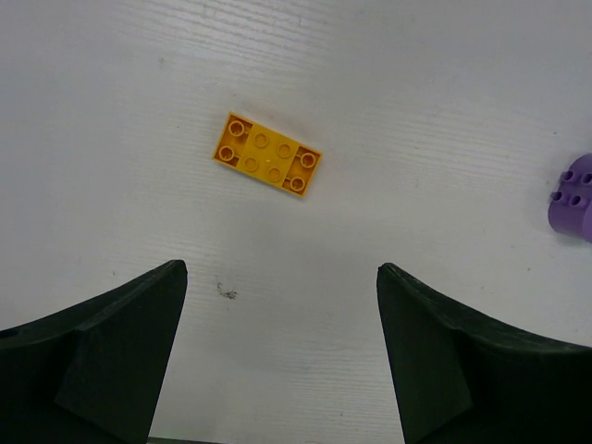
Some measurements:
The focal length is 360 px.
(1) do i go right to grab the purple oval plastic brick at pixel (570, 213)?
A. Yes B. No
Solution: A.
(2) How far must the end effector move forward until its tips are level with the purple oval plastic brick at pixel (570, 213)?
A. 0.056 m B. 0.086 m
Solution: B.
